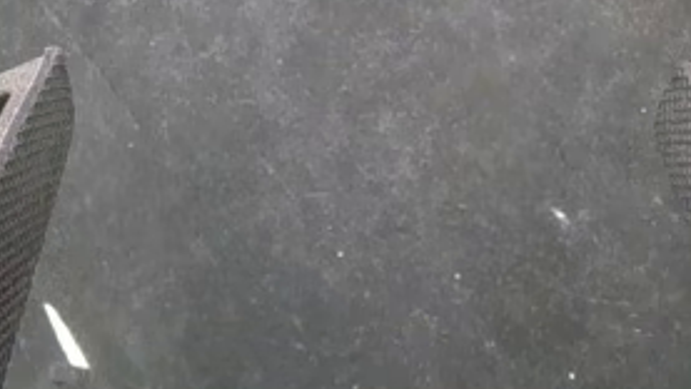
Along the camera's viewing axis, the spot at (472, 165) is nine inches out.
Along the camera's viewing axis, the spot at (689, 103) is five inches out.
Along the camera's viewing axis, the spot at (148, 28) is ten inches out.
Along the camera's viewing axis, the spot at (485, 253) is nine inches out.
Along the camera's viewing axis, the spot at (158, 200) is nine inches out.
Along the camera's viewing axis, the spot at (190, 235) is nine inches out.
